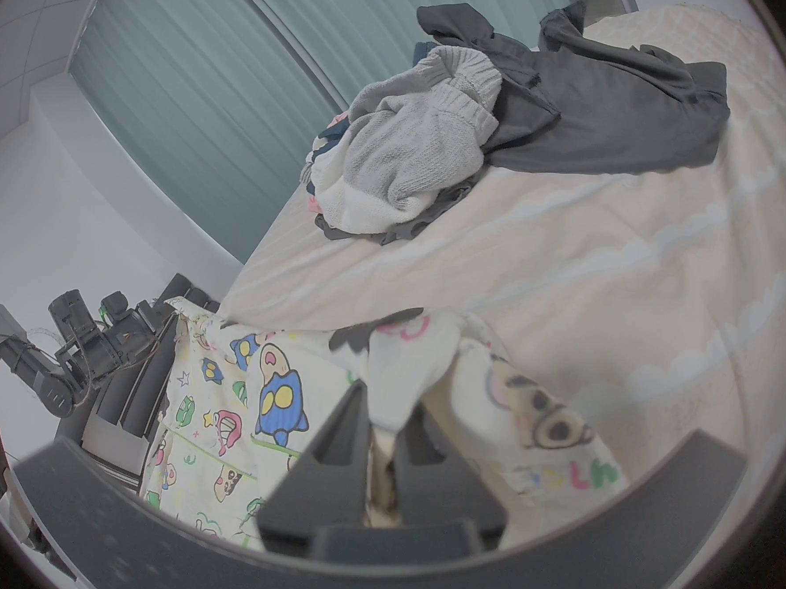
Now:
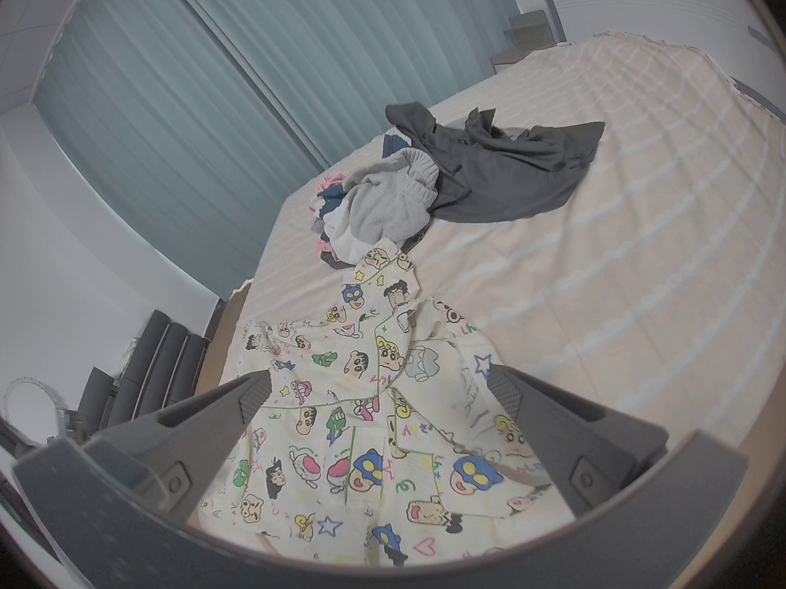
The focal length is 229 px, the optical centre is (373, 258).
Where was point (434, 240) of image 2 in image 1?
[488, 199]
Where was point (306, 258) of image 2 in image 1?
[306, 226]
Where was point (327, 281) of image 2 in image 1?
[314, 256]
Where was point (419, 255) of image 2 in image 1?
[457, 224]
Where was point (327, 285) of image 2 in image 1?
[312, 261]
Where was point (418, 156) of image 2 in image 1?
[465, 57]
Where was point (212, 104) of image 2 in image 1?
[241, 64]
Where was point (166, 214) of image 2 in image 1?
[194, 179]
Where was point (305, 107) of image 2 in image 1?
[341, 65]
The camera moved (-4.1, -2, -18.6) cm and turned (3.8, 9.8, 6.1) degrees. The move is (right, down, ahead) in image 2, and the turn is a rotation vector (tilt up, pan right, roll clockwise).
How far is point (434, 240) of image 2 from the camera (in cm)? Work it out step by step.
Same point in image 1: (488, 199)
Lens distortion: too large to triangulate
Estimated depth ≈ 40.6 cm
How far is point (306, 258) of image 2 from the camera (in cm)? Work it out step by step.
Same point in image 1: (306, 226)
Lens distortion: small
With the camera's turn undone = (306, 226) rotated by (-3.8, -9.8, -6.1) degrees = (259, 250)
Disparity in x = 259 − 306 = -47 px
Pixels from centre = 259 − 373 = -114 px
Depth = (focal length × move right − pixels from centre × move ahead) / disparity = (229 × (-4.1) − (-114) × (-18.6)) / (-47) = (-938.9 − 2120.4) / (-47) = -3059.3 / (-47) = 65.1 cm
